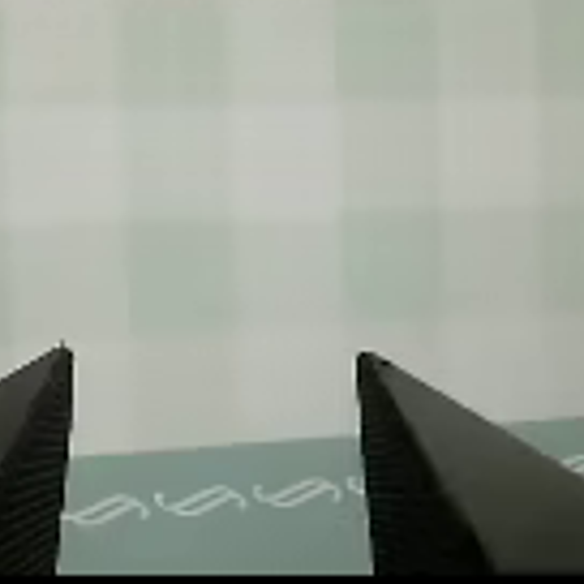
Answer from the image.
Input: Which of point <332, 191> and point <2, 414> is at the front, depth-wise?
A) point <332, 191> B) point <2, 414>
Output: B)
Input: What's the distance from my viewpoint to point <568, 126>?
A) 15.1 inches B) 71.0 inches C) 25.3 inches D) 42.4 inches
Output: A)
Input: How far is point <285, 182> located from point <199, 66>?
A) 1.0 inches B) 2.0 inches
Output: B)
